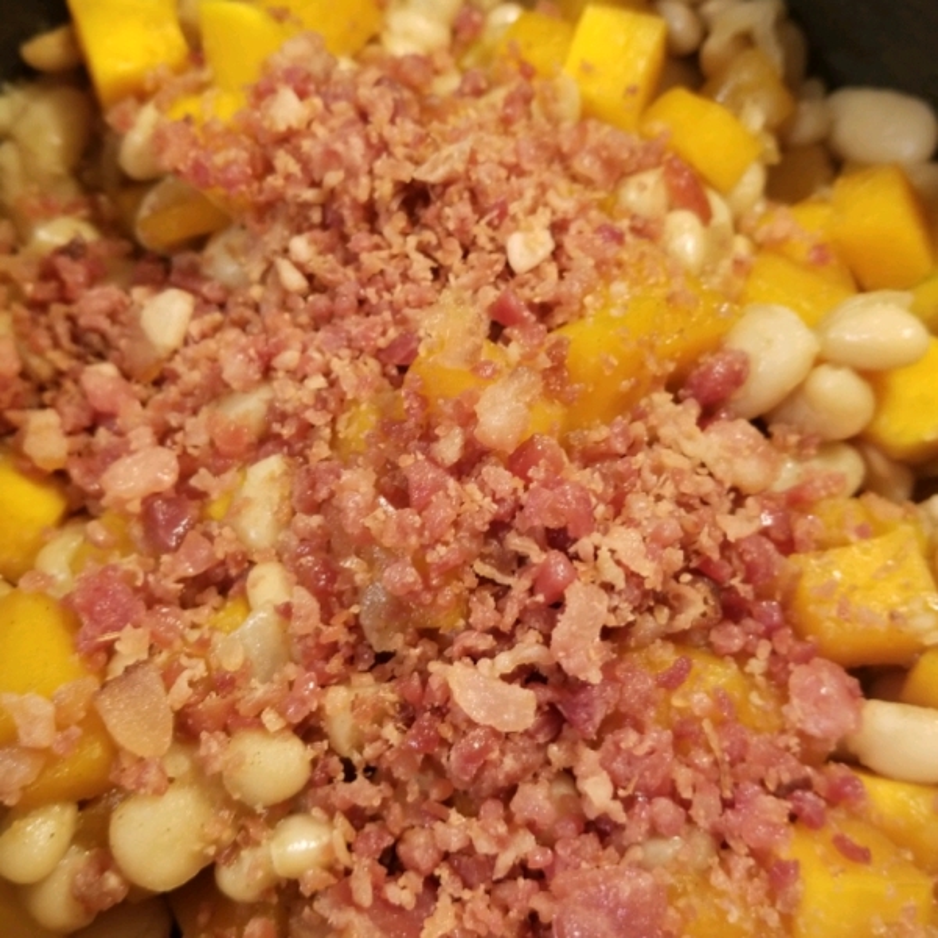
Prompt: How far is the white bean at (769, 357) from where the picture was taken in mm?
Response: Roughly 213 mm from the viewpoint.

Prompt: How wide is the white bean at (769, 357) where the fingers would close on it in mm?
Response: I'd say 11 mm.

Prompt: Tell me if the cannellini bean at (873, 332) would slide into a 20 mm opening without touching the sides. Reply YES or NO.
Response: YES

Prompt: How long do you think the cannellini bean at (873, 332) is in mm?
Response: It's about 14 mm long.

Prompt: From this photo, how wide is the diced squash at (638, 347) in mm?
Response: Close to 11 mm.

